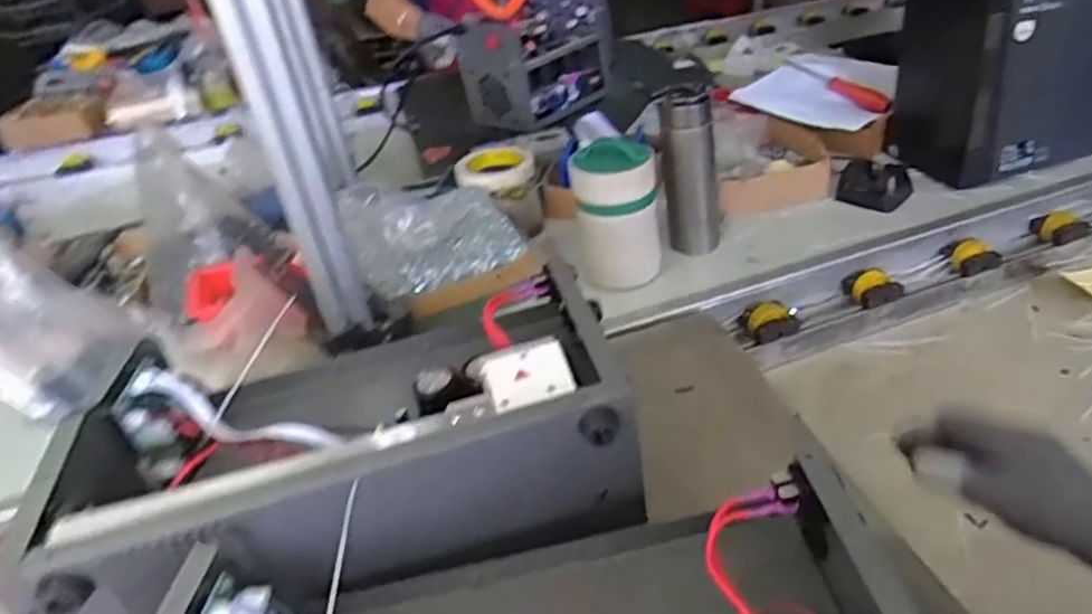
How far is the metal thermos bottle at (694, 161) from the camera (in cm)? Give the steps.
Edges: (682, 88), (698, 255)
Actual size ≈ 20.6 cm
Apparent size = √((698 - 682)² + (255 - 88)²) = 168 px
Focal length ≈ 750 px
Depth = focal length · actual size / apparent size = 750 · 20.6 / 168 = 92.0 cm
